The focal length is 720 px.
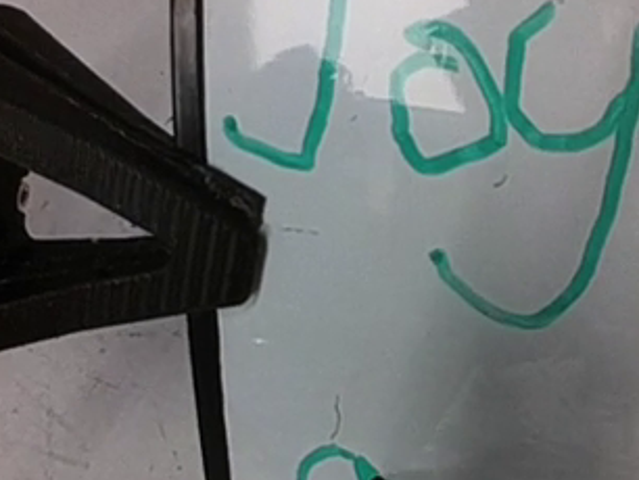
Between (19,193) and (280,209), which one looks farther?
(19,193)

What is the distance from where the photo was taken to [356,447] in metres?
0.139

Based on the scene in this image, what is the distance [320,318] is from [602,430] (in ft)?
0.187

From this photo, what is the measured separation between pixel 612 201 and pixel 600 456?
51 millimetres

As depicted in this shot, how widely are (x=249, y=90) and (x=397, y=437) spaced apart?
0.071m

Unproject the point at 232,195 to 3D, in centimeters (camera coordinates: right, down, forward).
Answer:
(-1.5, -0.8, 12.4)

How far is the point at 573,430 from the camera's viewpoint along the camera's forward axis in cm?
12.5

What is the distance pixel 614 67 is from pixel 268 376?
8.5cm

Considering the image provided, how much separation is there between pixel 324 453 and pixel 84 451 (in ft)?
0.465

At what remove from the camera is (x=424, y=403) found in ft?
0.431

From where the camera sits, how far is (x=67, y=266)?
132 millimetres

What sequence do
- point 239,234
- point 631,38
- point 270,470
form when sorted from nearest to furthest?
point 631,38, point 239,234, point 270,470

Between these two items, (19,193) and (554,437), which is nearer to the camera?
(554,437)

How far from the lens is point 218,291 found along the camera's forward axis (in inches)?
4.96

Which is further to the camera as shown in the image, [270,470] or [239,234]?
[270,470]

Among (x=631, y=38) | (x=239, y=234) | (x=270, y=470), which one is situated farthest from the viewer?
(x=270, y=470)

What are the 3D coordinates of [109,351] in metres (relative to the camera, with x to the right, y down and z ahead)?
(-0.084, 0.043, 0.275)

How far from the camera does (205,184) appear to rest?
122 mm

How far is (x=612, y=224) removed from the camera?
110mm

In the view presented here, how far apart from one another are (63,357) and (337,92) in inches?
8.15

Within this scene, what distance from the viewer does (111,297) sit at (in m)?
0.123

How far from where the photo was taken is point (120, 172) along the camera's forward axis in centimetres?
11.5

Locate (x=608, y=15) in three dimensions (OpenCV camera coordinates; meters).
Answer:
(0.042, -0.035, 0.099)
